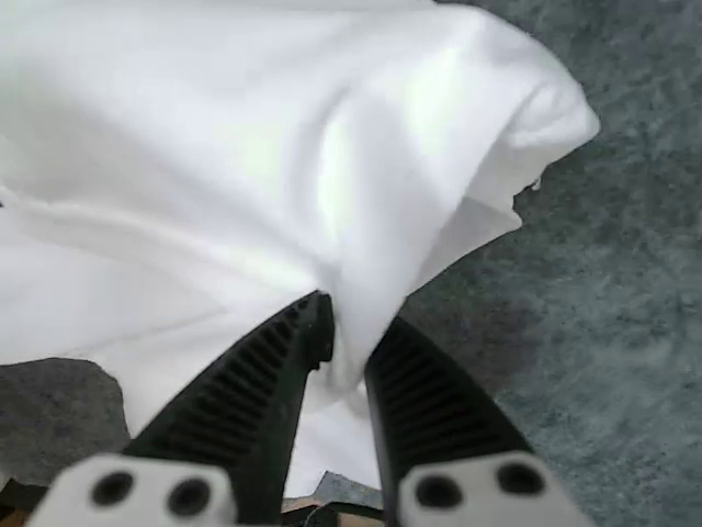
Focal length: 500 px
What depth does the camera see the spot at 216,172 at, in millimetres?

128

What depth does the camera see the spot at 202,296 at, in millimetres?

158

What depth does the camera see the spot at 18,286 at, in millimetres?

166

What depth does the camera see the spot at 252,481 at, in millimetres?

82

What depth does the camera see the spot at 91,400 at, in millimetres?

209

